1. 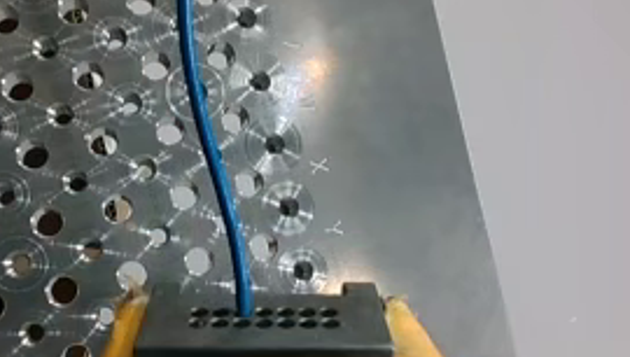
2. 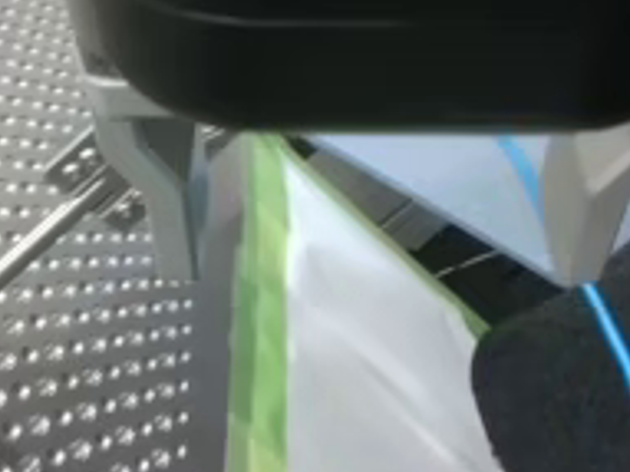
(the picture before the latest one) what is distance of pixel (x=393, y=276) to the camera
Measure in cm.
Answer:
~21.9 centimeters
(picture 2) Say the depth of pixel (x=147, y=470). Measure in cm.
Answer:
~40.8 centimeters
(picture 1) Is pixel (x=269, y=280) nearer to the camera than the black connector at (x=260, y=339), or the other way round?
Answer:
the black connector at (x=260, y=339)
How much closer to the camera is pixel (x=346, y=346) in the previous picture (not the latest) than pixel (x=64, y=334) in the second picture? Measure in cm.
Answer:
31.5 centimeters
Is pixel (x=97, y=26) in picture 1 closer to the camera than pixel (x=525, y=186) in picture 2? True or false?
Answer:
true
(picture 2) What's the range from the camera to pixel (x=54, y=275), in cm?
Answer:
~44.1 centimeters
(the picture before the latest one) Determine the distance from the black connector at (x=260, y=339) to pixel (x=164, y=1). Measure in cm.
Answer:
~13.9 centimeters
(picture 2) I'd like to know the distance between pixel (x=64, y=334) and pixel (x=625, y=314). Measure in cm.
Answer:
~53.0 centimeters
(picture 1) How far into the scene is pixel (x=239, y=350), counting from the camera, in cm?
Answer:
~10.2 centimeters
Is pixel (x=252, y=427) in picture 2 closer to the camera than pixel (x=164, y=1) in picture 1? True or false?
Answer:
false
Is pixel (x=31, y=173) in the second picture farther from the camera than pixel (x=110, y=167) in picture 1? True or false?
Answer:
true
